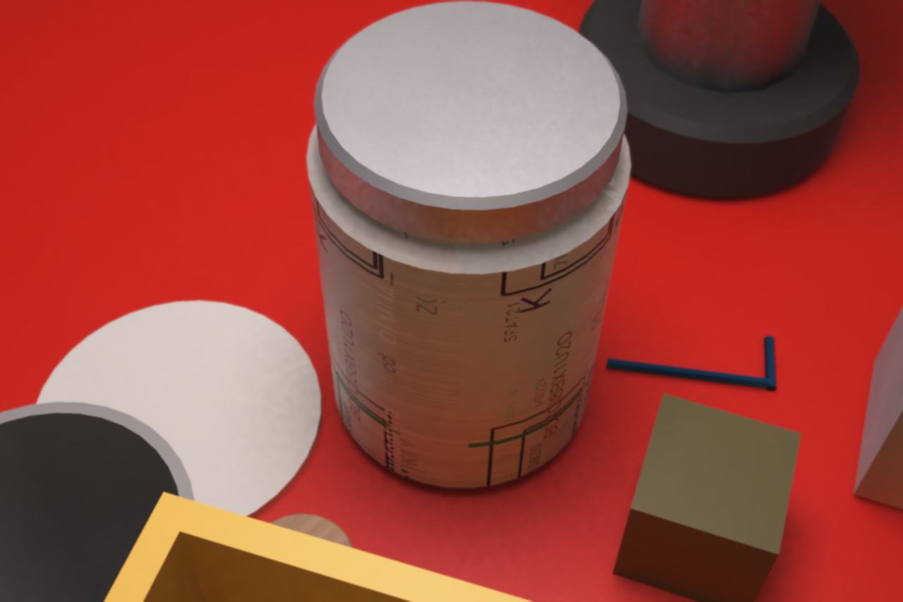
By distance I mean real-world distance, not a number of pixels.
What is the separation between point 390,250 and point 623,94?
0.069 m

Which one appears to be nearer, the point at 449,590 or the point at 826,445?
the point at 449,590

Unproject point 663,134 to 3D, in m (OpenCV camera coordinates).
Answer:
(0.077, -0.060, 0.404)

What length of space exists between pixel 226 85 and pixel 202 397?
159 millimetres

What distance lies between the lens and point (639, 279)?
39.8 centimetres

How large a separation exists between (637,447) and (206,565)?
178mm

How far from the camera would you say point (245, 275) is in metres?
0.397

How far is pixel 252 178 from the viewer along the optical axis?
0.428m

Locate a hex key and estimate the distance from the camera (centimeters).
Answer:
(708, 375), 36.8 centimeters

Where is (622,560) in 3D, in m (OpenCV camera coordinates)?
(0.049, 0.074, 0.318)

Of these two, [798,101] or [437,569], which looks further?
[798,101]

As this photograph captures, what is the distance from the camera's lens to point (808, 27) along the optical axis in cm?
40.3

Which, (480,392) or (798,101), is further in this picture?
(798,101)

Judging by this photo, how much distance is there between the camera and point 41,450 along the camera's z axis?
26.1 cm

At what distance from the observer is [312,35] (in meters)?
0.484

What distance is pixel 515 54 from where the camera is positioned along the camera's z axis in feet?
0.919

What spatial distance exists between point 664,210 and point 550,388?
0.136 meters

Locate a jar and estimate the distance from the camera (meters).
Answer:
[466, 235], 0.255 meters

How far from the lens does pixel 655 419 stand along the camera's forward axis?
0.361 m
